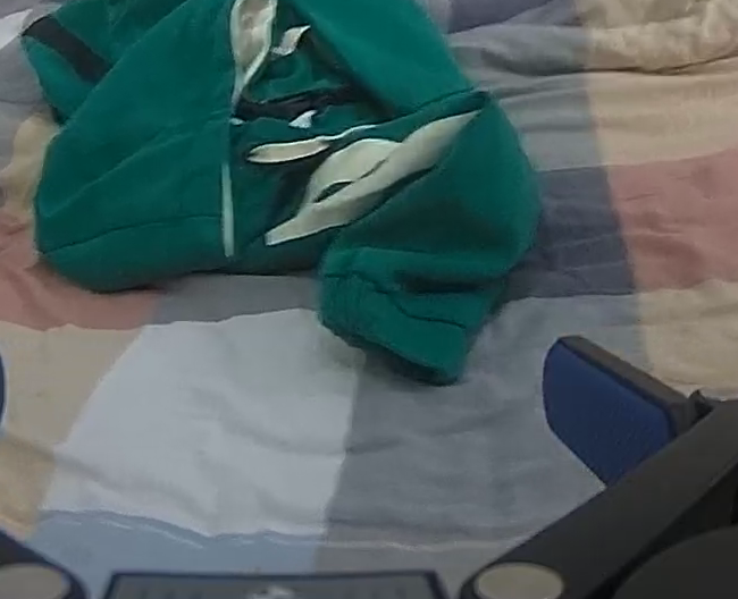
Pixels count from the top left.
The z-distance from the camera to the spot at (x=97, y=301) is 590 mm.
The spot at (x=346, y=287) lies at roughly 473 mm from the camera.
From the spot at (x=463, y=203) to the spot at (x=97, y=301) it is 279 mm.
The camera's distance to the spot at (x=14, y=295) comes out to 627 mm.
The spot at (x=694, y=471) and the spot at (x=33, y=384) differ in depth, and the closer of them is the spot at (x=694, y=471).
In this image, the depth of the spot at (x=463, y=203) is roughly 479 mm.
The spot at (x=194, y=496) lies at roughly 422 mm from the camera.
